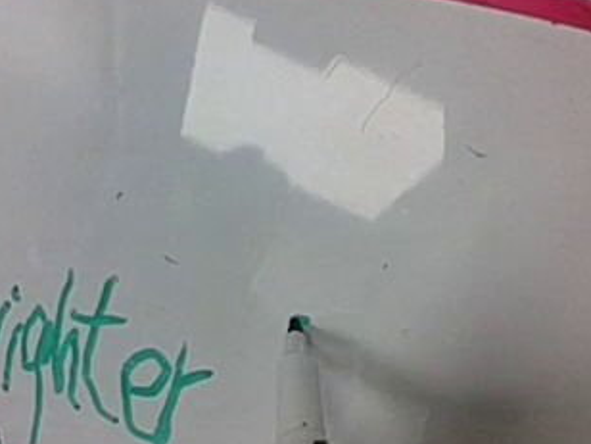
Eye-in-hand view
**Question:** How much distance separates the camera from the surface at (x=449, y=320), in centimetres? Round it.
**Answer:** It's 13 centimetres away.

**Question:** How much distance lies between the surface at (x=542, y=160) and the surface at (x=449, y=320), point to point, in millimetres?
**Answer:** 36 millimetres or so.

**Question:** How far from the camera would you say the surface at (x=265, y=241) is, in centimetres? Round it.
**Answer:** The camera is 13 centimetres from the surface at (x=265, y=241).

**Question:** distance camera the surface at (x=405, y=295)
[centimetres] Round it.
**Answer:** Looks like 13 centimetres.

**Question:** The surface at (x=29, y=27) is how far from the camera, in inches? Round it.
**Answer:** Its depth is about 6 inches.

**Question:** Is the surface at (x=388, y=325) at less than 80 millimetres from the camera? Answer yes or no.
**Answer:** no

